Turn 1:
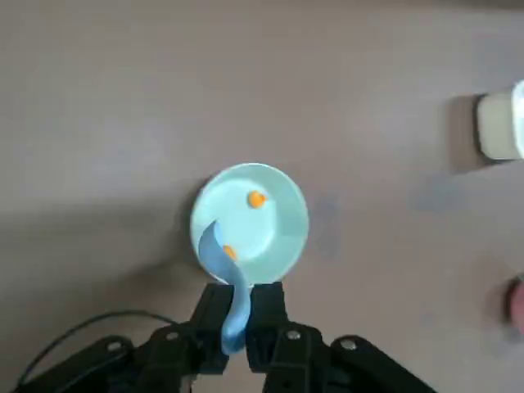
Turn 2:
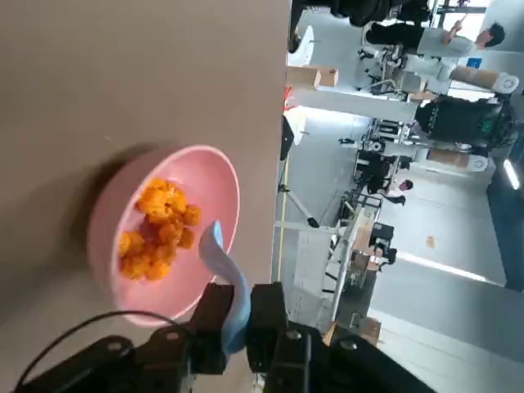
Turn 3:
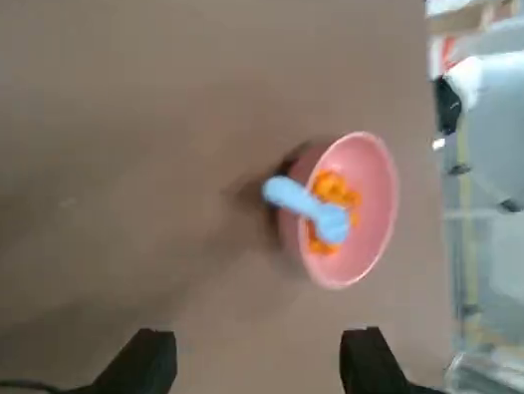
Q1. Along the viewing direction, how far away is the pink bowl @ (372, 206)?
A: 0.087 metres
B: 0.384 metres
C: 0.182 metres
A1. B

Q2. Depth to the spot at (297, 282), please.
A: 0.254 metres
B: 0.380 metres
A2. B

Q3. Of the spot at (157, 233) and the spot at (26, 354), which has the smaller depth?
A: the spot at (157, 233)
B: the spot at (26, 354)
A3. B

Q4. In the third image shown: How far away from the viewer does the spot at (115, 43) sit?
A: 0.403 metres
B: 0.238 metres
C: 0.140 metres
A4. B

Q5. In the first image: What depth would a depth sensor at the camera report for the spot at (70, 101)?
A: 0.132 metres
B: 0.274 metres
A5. B

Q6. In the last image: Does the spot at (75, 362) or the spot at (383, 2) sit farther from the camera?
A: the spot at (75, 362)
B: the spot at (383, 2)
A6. B

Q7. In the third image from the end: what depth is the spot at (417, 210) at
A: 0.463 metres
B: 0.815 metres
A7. A

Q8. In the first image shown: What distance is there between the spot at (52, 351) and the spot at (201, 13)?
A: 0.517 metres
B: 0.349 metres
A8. B

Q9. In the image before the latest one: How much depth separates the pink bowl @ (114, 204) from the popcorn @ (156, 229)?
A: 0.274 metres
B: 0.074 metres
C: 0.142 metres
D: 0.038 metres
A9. B

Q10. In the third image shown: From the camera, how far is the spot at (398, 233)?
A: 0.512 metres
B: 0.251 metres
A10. A

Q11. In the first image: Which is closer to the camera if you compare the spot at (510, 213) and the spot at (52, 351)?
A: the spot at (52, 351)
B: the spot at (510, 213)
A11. A

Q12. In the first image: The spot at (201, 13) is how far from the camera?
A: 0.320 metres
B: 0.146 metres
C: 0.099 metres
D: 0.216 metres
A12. A

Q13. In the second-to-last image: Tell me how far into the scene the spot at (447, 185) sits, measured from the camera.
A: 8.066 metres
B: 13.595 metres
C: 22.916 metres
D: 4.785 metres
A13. A

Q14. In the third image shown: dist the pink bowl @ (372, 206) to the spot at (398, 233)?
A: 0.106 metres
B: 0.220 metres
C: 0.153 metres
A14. C

